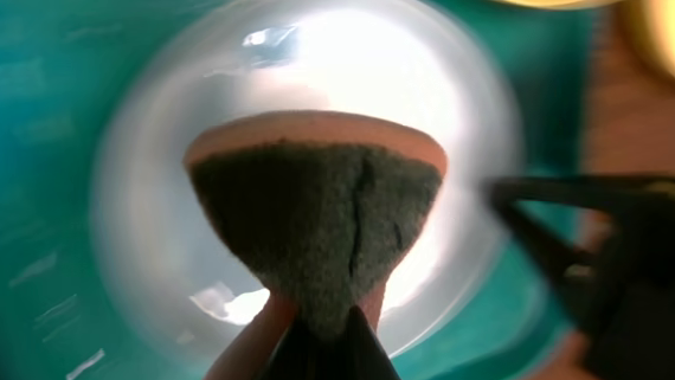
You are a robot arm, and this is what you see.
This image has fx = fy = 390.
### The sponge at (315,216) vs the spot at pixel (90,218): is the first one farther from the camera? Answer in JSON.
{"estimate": false}

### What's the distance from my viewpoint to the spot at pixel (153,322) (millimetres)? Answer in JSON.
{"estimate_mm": 185}

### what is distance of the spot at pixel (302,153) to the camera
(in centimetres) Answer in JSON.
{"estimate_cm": 8.1}

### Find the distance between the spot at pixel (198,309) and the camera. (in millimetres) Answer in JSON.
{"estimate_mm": 189}

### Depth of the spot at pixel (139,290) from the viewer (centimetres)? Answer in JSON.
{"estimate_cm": 17.8}

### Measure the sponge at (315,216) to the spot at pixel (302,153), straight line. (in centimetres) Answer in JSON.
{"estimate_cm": 1.3}

